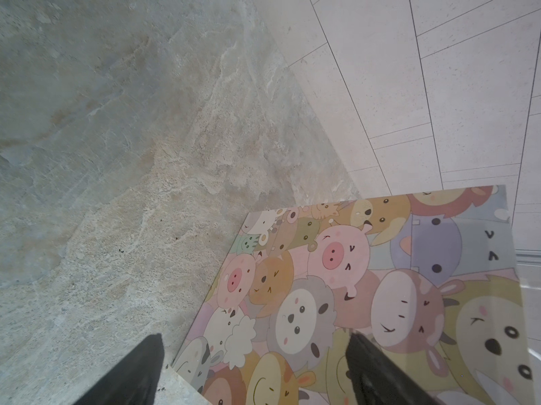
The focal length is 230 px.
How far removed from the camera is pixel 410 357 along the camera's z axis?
14.0 cm

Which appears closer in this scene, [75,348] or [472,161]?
[75,348]

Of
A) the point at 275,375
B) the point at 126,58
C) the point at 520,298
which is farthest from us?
the point at 126,58

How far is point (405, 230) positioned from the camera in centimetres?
19.0

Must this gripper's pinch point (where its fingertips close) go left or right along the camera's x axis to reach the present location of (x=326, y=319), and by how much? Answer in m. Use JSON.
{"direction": "right", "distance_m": 0.051}

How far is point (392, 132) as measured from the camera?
0.562 metres

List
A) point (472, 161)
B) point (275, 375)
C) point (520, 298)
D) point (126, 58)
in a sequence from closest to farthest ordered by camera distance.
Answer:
point (520, 298)
point (275, 375)
point (126, 58)
point (472, 161)

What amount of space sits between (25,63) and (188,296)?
0.249 metres

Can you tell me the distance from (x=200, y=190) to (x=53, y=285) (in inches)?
6.52

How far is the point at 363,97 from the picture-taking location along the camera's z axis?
51.3cm

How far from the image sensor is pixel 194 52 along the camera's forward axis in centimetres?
30.0

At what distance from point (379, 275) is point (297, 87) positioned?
0.414 m

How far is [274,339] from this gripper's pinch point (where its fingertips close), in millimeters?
119

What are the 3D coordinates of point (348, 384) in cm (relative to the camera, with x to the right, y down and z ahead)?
(5.2, 11.4, 14.8)

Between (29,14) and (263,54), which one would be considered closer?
(29,14)

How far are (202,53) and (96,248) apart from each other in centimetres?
26.2

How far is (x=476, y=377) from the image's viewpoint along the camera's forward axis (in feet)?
0.395

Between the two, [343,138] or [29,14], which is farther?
[343,138]

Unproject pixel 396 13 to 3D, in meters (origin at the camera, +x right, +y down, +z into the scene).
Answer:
(0.199, -0.280, 0.390)

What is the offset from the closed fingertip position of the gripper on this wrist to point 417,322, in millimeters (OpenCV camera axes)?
(102, 17, 58)

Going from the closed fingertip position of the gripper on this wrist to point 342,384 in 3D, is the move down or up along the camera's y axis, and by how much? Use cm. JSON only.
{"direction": "down", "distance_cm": 5.9}

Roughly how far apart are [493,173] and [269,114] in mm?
549

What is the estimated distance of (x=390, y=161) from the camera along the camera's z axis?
2.073ft

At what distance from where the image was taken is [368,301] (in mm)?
172

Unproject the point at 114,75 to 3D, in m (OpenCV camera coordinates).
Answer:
(-0.158, -0.119, 0.224)

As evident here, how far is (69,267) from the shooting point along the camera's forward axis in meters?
0.183

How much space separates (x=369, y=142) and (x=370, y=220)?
449 millimetres
